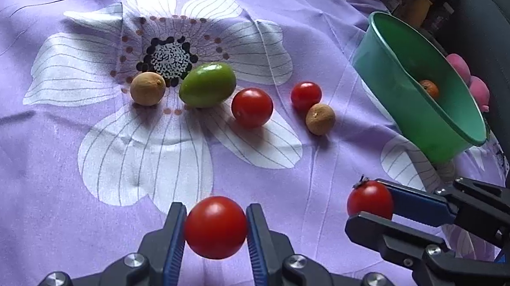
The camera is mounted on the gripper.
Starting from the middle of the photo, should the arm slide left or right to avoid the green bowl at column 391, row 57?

left

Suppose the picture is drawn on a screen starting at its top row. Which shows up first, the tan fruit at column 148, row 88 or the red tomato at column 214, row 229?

the tan fruit

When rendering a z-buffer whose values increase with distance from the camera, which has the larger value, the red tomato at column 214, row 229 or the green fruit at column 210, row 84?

the green fruit

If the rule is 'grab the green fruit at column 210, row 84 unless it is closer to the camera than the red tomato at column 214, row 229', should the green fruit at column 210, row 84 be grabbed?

yes

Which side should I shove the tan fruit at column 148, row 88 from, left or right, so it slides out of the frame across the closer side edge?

right

